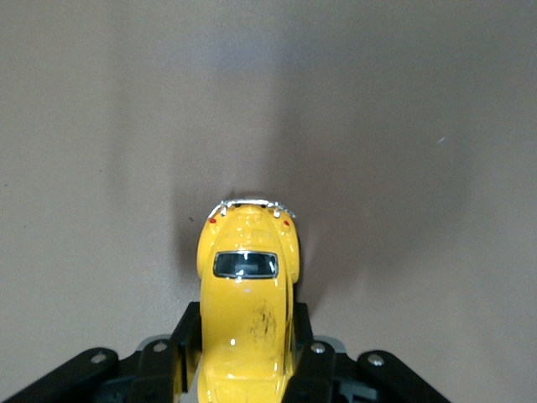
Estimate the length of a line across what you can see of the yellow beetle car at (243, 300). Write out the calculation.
Real size ≈ 3.8 cm
Endpoints: (200, 300), (293, 300)
Size in the image = 293 - 200 = 93 px
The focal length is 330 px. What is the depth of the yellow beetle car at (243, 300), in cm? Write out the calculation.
Distance from the camera = focal length · real size / size in the image = 330 · 3.8 / 93 = 13.5 cm
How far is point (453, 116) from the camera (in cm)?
14.9
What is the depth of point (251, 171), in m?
0.16
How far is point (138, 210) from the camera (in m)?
0.16
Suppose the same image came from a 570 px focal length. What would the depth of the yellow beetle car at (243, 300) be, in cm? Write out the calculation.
Distance from the camera = focal length · real size / size in the image = 570 · 3.8 / 93 = 23.3 cm
